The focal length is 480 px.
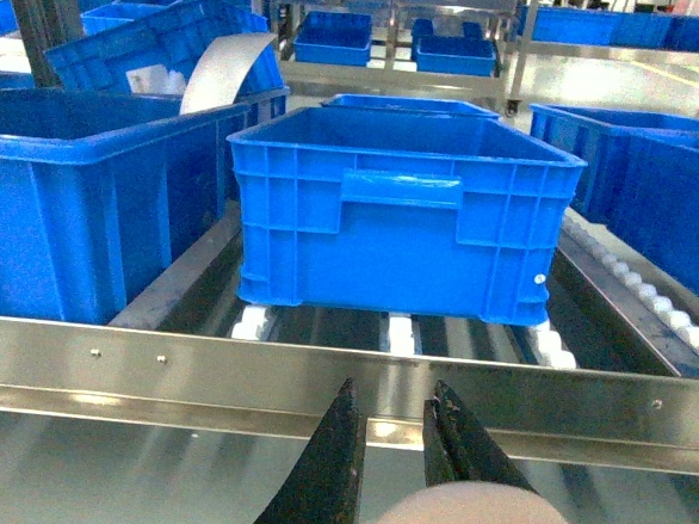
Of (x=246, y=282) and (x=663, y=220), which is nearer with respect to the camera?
(x=246, y=282)

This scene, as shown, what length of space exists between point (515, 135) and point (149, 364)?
49.6 cm

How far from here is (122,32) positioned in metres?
0.773

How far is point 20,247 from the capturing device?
373 millimetres

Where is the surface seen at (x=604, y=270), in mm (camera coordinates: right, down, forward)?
(308, 10, 575)

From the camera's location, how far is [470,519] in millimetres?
60

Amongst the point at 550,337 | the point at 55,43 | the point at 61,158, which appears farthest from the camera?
the point at 55,43

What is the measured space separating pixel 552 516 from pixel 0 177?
0.412 m

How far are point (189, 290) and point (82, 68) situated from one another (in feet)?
1.853

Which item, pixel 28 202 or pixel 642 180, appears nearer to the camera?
pixel 28 202

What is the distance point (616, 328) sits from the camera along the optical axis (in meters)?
0.466

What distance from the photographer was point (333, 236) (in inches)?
17.25

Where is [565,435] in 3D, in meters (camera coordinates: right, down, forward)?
(0.181, 0.145, 0.394)

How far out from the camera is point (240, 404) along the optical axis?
15.72 inches

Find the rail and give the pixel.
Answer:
[203, 369]

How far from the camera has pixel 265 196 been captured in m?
0.427

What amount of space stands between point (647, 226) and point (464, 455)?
759mm

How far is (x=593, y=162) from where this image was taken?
2.701 ft
